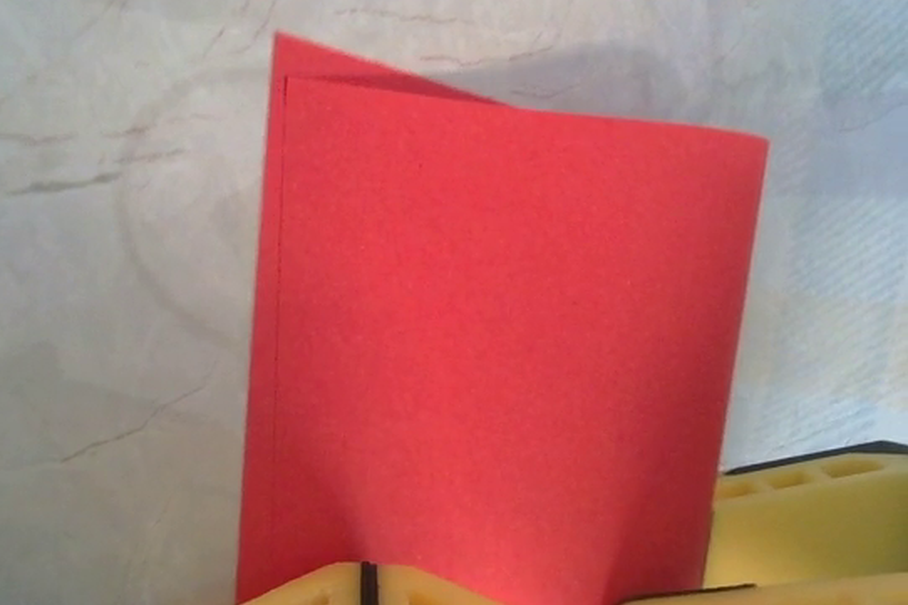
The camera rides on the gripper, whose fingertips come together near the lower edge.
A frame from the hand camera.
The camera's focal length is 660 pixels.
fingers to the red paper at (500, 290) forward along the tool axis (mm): 27
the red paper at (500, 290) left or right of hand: right
